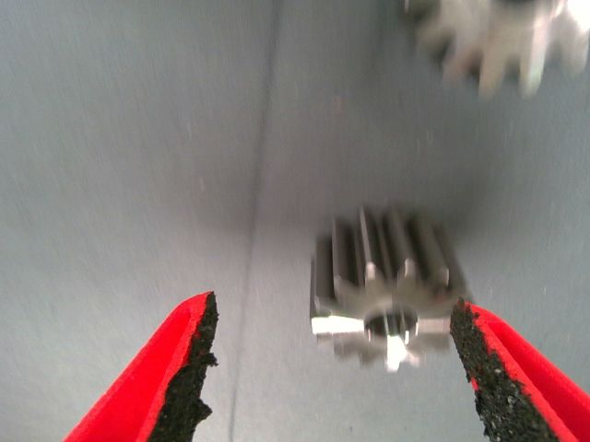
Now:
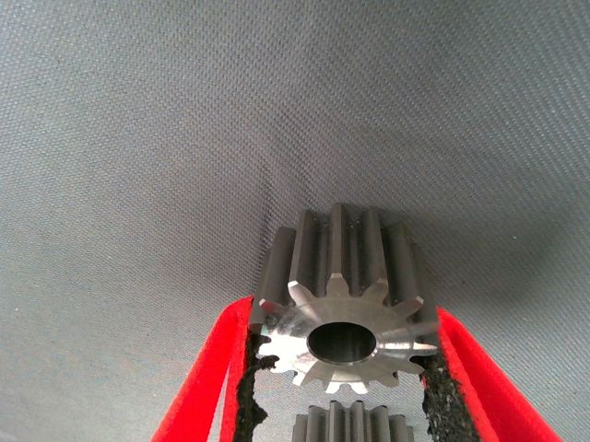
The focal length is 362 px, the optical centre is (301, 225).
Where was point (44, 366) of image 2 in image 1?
[16, 183]
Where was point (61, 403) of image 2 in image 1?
[41, 252]
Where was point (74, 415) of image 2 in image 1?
[57, 271]
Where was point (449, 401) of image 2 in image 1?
on the gripper
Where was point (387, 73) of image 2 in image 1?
out of view
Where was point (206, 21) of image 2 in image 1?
out of view
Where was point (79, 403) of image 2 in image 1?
[62, 249]
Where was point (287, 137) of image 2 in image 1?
moved
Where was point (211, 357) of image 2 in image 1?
on the gripper
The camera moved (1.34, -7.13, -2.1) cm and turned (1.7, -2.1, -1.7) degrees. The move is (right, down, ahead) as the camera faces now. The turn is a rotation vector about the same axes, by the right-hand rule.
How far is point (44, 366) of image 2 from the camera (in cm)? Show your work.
In image 1: (16, 183)
Lens distortion: small
Corrected for the turn = (16, 183) rotated by (-1.7, 2.1, 1.7) degrees = (39, 187)
Disparity in y = 187 − 366 = -179 px
Pixels from centre = 187 − 225 = -38 px
Depth = (focal length × move down − pixels from centre × move ahead) / disparity = (362 × (-7.13) − (-38) × (-2.1)) / (-179) = (-2581.06 − 79.8) / (-179) = -2660.86 / (-179) = 14.9 cm
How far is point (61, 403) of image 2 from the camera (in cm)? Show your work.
In image 1: (41, 252)
Lens distortion: small
Corrected for the turn = (41, 252) rotated by (-1.7, 2.1, 1.7) degrees = (59, 255)
Disparity in y = 255 − 403 = -148 px
Pixels from centre = 255 − 225 = 30 px
Depth = (focal length × move down − pixels from centre × move ahead) / disparity = (362 × (-7.13) − 30 × (-2.1)) / (-148) = (-2581.06 − (-63)) / (-148) = -2518.06 / (-148) = 17.0 cm
